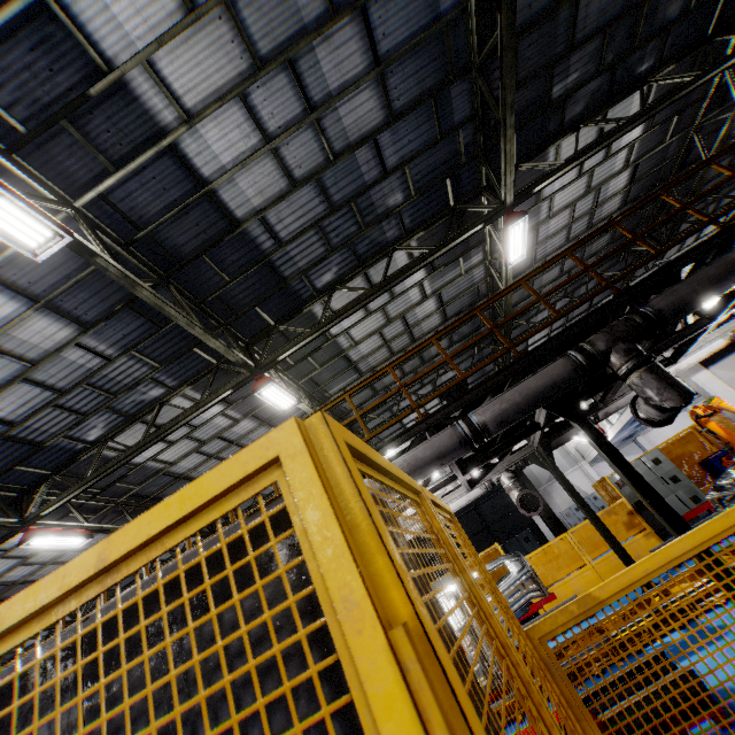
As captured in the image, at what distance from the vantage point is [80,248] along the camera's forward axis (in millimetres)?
5551

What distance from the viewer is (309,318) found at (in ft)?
34.5

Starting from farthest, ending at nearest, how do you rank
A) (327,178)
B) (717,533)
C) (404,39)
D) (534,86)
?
(534,86)
(327,178)
(404,39)
(717,533)

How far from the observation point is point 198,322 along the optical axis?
25.8 feet

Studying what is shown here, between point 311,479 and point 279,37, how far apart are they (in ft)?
24.3

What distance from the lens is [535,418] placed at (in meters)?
7.54

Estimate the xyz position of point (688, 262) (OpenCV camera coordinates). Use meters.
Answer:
(5.28, -1.73, 6.05)

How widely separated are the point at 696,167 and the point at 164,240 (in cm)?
1012

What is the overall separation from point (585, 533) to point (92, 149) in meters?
14.7

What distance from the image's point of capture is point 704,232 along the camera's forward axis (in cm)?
1858

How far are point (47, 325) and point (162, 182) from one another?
383 cm

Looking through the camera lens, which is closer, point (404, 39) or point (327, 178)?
point (404, 39)

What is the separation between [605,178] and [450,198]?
6256 mm

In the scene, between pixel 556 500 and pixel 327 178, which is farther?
pixel 556 500

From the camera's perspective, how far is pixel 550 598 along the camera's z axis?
29.7 ft

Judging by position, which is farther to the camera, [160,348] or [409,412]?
[160,348]

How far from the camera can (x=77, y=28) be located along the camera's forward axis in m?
4.73

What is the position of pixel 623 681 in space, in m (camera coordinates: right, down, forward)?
(2.74, 3.37, 3.95)

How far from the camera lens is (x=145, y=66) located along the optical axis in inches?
205

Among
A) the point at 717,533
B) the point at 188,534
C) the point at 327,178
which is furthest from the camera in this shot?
the point at 327,178

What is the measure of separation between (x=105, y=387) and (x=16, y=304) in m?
2.82

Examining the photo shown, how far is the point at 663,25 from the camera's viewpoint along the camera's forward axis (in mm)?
8594

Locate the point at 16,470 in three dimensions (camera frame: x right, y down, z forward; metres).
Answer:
(-9.36, 2.74, 9.80)
